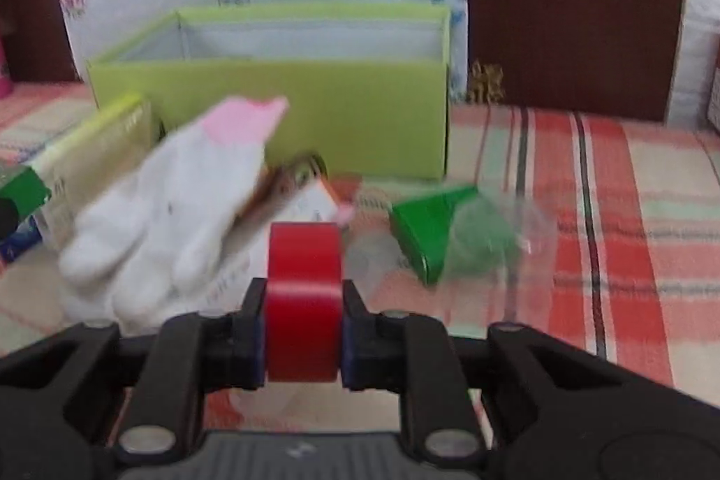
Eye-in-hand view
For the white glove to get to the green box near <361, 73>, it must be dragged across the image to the right.
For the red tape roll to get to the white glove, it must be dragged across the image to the left.
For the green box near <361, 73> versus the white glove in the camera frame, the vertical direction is up.
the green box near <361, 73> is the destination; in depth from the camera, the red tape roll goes farther
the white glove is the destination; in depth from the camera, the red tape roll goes farther
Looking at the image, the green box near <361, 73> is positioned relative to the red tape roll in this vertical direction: up.
